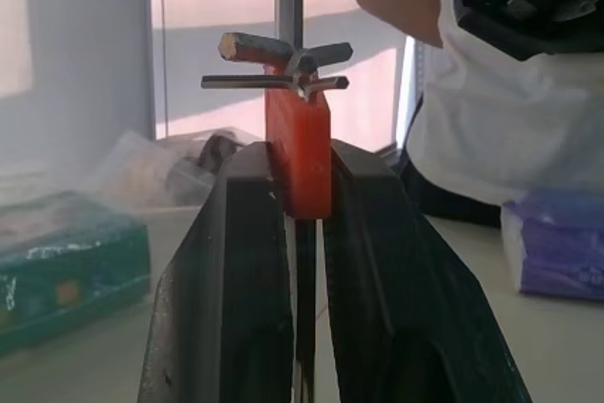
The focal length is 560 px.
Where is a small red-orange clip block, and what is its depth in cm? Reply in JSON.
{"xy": [297, 125], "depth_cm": 8.1}
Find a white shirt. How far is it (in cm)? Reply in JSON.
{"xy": [505, 126], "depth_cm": 61.7}
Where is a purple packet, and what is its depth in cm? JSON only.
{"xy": [575, 245], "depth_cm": 51.9}
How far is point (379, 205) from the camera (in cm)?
7.4
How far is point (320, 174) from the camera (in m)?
0.081
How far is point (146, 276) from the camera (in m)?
0.488
